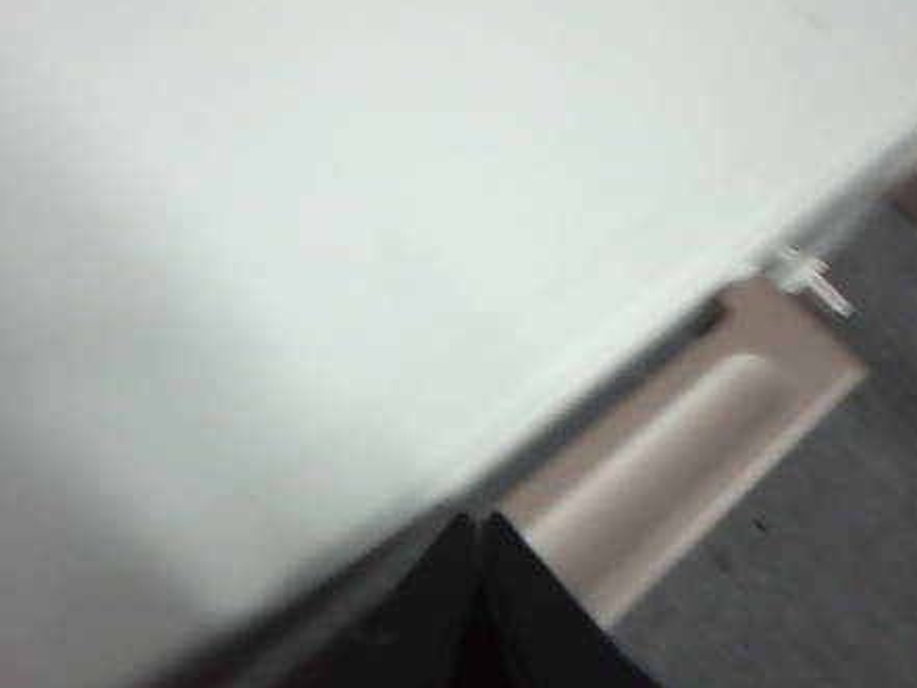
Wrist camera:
Please tell me the depth of the tan handle at 643,483 as seen from the camera. (in cm) Answer: 13.9 cm
What's the sideways correction so the jaws line up with the tan handle at 643,483, in cm? Answer: right by 2.3 cm
